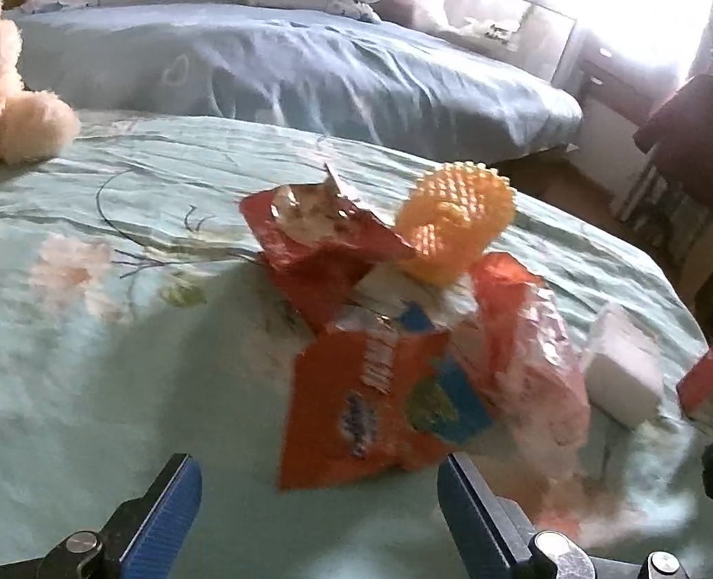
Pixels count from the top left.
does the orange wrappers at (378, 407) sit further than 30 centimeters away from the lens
nope
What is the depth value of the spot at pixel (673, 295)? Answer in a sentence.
The estimated depth of the spot at pixel (673, 295) from the camera is 34.8 centimeters.
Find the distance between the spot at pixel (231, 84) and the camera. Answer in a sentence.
The range from the camera to the spot at pixel (231, 84) is 39.1 centimeters.
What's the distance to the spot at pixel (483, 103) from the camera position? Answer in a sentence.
From where the picture was taken, the spot at pixel (483, 103) is about 79.2 centimeters away.
